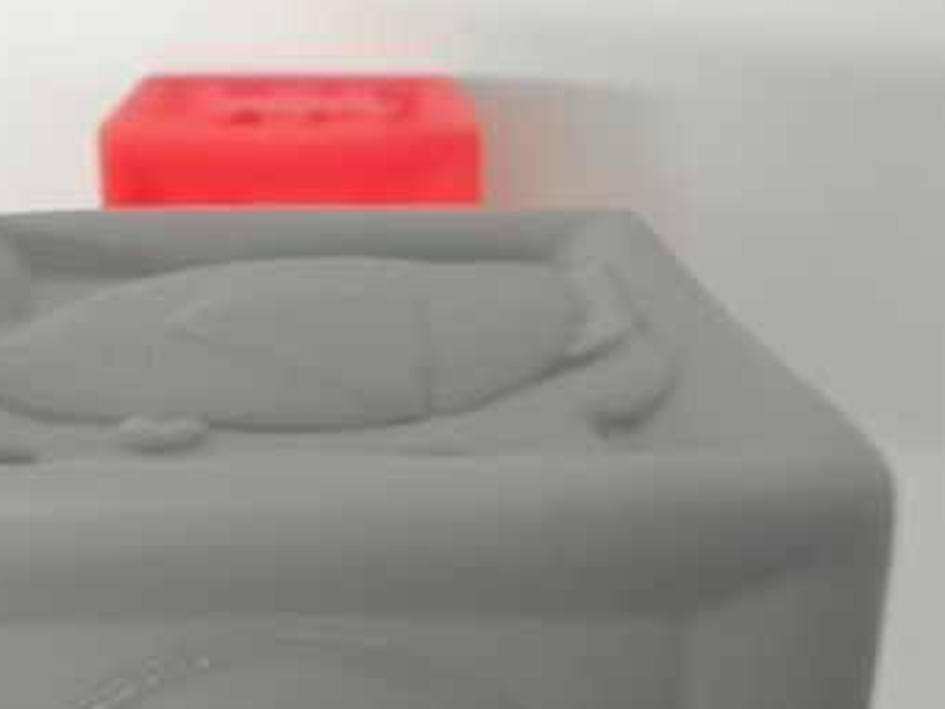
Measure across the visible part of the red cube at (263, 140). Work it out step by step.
Physical size ≈ 5.3 cm
Edge pixels: (101, 140), (479, 140)
Apparent size = 479 - 101 = 378 px
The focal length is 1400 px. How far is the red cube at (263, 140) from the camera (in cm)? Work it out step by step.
Depth = focal length · physical size / apparent size = 1400 · 5.3 / 378 = 19.6 cm
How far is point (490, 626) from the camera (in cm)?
6.9
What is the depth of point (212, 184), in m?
0.199
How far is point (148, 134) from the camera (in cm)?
19.8
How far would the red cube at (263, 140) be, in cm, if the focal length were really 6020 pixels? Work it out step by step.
Depth = focal length · physical size / apparent size = 6020 · 5.3 / 378 = 84.4 cm
